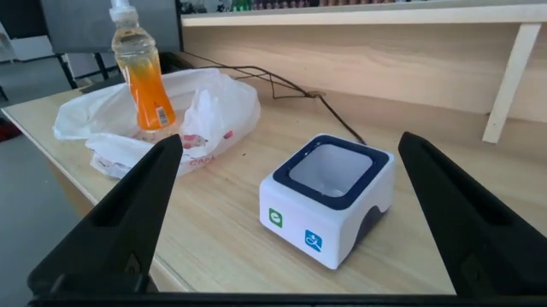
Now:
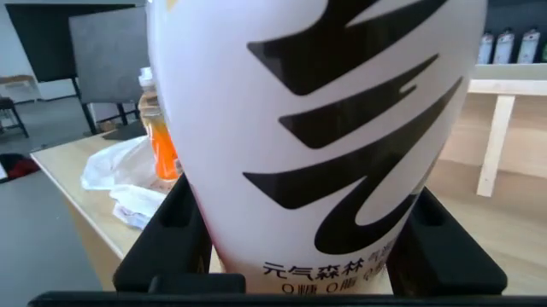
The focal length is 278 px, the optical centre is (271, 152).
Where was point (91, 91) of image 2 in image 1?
[63, 40]
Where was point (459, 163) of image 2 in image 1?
[463, 111]
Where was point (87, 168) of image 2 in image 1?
[59, 117]
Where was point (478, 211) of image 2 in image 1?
[483, 157]
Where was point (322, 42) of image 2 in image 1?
out of view
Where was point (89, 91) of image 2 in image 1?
[61, 40]
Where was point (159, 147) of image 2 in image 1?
[138, 93]
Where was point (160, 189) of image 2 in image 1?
[142, 140]
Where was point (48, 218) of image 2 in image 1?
[36, 182]
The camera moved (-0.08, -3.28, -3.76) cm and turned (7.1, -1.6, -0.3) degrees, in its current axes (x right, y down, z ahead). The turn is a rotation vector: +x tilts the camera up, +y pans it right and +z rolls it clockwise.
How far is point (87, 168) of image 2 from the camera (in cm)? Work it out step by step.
In image 1: (59, 117)
Lens distortion: small
With the camera's turn undone = (59, 117) rotated by (-7.1, 1.6, 0.3) degrees = (73, 151)
Disparity in y = 151 − 168 = -17 px
Pixels from centre = 151 − 152 = -1 px
Depth = (focal length × move down − pixels from centre × move ahead) ÷ disparity = (278 × (-3.28) − (-1) × (-3.76)) ÷ (-17) = (-911.84 − 3.76) ÷ (-17) = -915.6 ÷ (-17) = 53.9 cm
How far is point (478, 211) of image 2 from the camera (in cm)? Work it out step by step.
In image 1: (483, 157)
Lens distortion: small
With the camera's turn undone = (483, 157) rotated by (-7.1, 1.6, 0.3) degrees = (498, 193)
Disparity in x = 498 − 478 = 20 px
Pixels from centre = 498 − 271 = 227 px
Depth = (focal length × move right − pixels from centre × move ahead) ÷ disparity = (278 × (-0.08) − 227 × (-3.76)) ÷ 20 = (-22.24 − (-853.52)) ÷ 20 = 831.28 ÷ 20 = 41.6 cm
